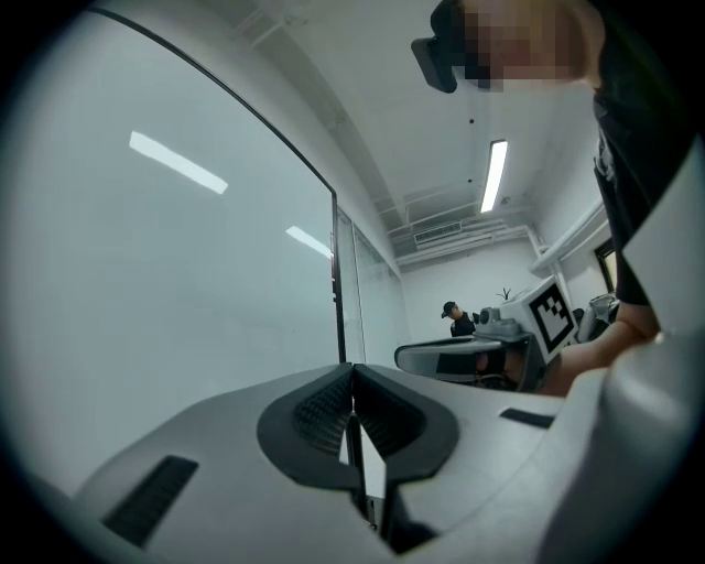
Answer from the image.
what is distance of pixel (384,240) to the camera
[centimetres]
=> 282.4 centimetres
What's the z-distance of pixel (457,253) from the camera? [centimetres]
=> 321.9 centimetres
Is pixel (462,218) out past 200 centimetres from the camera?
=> yes
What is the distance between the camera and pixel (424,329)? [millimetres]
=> 3026 millimetres
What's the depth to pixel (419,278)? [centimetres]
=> 341.9 centimetres
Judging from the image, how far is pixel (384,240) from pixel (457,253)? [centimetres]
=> 175.0 centimetres
